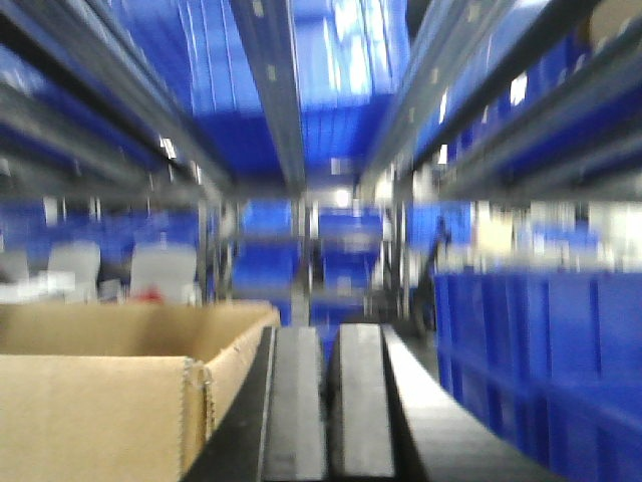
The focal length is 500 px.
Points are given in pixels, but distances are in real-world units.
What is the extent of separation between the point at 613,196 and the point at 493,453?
1.117 meters

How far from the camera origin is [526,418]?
2.271 ft

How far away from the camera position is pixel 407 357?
9.9 cm

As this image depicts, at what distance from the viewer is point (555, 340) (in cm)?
70.5

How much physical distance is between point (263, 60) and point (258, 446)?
0.457 m

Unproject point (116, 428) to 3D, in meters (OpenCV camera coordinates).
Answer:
(-0.115, 0.116, 0.284)

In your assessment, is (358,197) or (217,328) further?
(358,197)

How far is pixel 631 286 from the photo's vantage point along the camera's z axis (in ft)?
2.260

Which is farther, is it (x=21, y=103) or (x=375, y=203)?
(x=375, y=203)

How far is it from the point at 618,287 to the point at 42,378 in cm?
74.2

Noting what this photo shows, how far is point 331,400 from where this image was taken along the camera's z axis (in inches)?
3.52

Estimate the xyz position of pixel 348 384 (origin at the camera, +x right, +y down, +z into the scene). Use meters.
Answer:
(0.006, 0.029, 0.091)

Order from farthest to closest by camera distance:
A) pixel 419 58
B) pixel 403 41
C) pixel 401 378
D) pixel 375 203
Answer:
pixel 375 203
pixel 403 41
pixel 419 58
pixel 401 378

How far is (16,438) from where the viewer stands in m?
0.304

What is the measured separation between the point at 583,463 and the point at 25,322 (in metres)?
0.679

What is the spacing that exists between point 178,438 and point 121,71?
1.283 feet

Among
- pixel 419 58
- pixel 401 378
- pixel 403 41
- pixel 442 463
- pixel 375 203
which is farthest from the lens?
pixel 375 203

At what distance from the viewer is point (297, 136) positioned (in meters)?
0.731

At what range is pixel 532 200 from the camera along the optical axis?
1049mm

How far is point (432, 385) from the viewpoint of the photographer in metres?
0.090

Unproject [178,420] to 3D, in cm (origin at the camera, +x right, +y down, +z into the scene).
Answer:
(-7.7, 10.8, 27.4)

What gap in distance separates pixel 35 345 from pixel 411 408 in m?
0.582

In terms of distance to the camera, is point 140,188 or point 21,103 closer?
point 21,103
